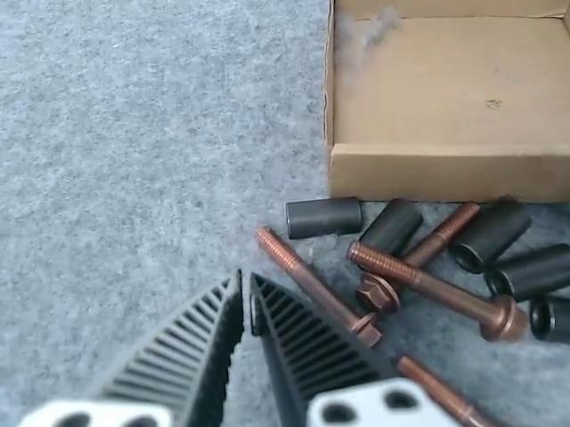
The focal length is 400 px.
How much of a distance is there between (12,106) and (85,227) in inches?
4.33

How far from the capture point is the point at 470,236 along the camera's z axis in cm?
17.1

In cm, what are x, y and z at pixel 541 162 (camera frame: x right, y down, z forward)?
(9.9, -2.2, 15.6)

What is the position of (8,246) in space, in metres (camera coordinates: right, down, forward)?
(-0.138, 0.014, 0.201)

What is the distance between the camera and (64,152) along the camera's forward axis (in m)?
0.226

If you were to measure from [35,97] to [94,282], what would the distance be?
0.138m

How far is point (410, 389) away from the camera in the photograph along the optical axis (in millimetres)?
76

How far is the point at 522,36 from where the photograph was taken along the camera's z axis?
0.755 ft

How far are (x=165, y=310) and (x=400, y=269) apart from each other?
10.2 centimetres

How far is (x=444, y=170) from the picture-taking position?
6.52 inches

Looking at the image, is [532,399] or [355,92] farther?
[355,92]

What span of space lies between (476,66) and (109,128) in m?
0.210

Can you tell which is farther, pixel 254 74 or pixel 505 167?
pixel 254 74

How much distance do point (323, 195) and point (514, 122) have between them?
10.5 cm

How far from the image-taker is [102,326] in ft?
0.584

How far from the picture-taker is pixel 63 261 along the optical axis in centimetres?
19.4

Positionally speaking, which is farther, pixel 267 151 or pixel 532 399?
pixel 267 151

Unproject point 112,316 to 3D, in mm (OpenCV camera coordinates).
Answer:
(-77, 43, 179)

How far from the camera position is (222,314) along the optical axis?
10.3 cm

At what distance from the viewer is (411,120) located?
0.212 meters

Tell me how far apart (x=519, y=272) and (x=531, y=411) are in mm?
51
